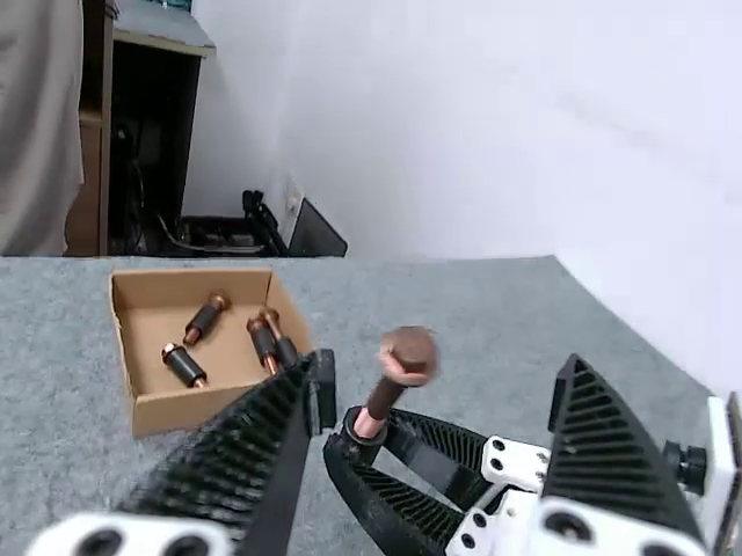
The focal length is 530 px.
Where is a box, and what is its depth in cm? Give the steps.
Location: (153, 301)
Endpoints: (120, 355), (304, 325)
Size in the image = √((304 - 120)² + (355 - 325)²) = 186 px
True size ≈ 16.1 cm
Distance = focal length · true size / size in the image = 530 · 16.1 / 186 = 45.9 cm
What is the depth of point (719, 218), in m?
0.619
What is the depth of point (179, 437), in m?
0.404
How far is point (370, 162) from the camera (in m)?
1.264
